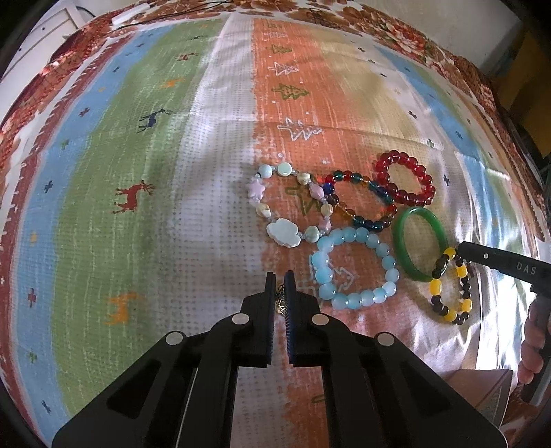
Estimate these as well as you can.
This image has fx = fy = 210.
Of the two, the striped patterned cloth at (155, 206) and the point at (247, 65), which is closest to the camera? The nearer to the camera, of the striped patterned cloth at (155, 206) and the point at (247, 65), is the striped patterned cloth at (155, 206).
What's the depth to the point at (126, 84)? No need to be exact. The camera is separated from the point at (126, 84) by 18 centimetres.
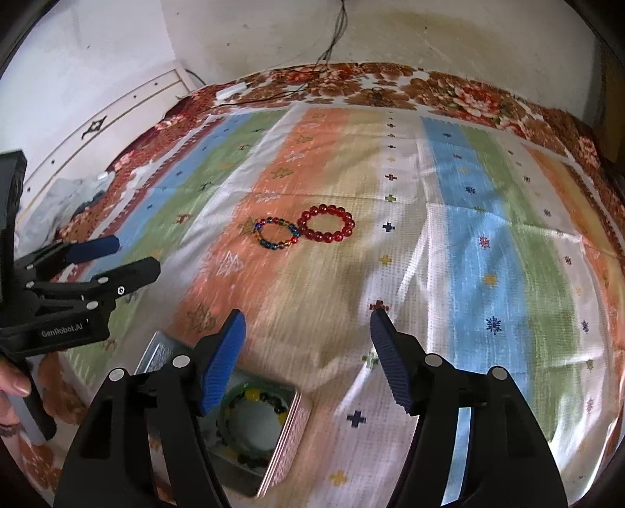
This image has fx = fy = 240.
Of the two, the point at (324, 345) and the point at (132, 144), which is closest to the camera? The nearer to the camera, of the point at (324, 345) and the point at (132, 144), is the point at (324, 345).
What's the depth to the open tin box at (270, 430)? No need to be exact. The camera is separated from the open tin box at (270, 430) by 17 centimetres.
